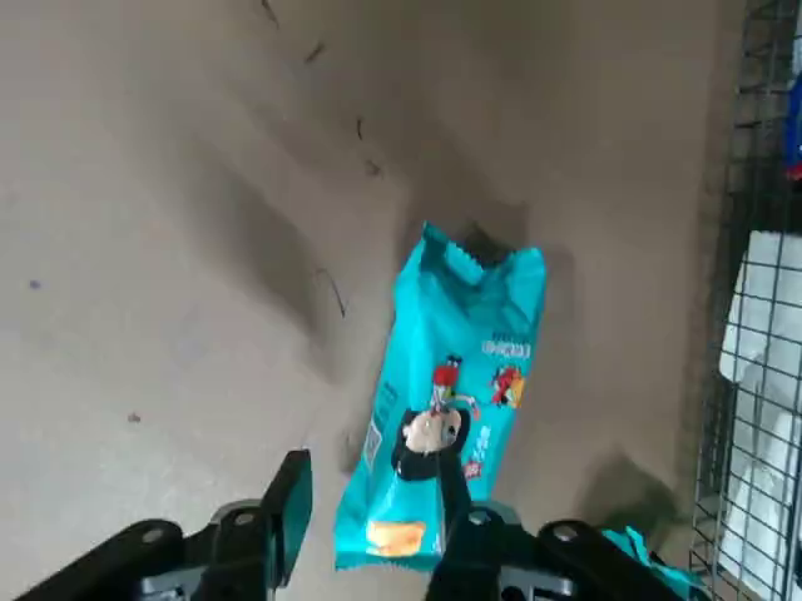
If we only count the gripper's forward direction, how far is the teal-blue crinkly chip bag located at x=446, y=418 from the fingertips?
11 mm
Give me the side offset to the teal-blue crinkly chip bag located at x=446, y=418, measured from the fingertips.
23 mm to the right
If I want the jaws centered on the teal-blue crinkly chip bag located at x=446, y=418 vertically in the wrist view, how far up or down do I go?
14 mm up
